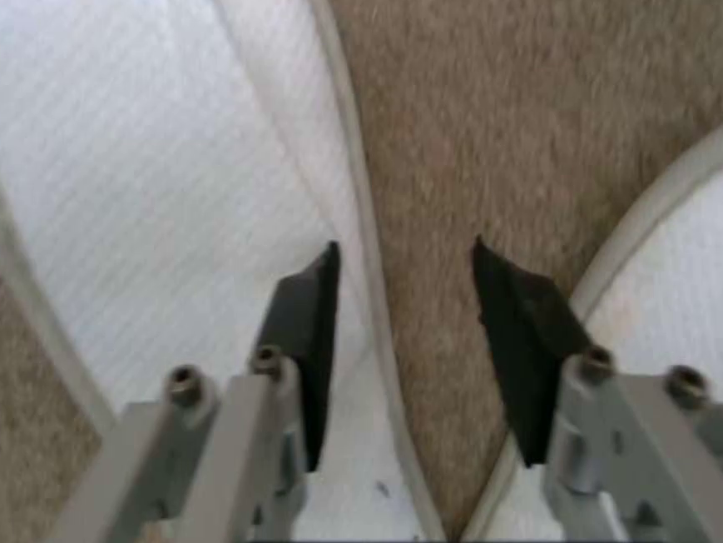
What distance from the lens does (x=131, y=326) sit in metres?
0.171

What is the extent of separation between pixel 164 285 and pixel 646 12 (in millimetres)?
185

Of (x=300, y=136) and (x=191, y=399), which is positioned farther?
(x=300, y=136)

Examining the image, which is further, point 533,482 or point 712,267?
point 533,482

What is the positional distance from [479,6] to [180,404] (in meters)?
0.126

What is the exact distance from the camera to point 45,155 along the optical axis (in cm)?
16.0

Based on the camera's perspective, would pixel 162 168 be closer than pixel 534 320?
No

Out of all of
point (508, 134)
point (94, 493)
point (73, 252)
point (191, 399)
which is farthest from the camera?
point (73, 252)

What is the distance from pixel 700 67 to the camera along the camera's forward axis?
129 mm

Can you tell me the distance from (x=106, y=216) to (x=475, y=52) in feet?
0.476

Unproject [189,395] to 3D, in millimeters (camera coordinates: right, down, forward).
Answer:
(-35, 19, 83)

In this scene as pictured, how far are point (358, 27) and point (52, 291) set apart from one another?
6.00 inches

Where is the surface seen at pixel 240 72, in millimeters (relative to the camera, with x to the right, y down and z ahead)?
(-42, -52, 144)

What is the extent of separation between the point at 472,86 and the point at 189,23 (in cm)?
9.9

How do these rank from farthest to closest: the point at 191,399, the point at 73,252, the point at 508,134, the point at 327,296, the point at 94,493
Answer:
the point at 73,252 → the point at 508,134 → the point at 327,296 → the point at 191,399 → the point at 94,493

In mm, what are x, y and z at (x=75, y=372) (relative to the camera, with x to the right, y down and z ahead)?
(-130, 35, 187)

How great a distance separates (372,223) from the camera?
6.14 inches

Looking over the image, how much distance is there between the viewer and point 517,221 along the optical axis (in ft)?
0.489

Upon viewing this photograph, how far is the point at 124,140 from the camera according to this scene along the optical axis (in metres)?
0.152

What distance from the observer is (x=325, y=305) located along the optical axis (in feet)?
0.346

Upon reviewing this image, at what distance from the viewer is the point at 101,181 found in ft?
0.515

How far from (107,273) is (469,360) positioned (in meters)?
0.149

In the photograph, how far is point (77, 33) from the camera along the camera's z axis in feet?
0.489
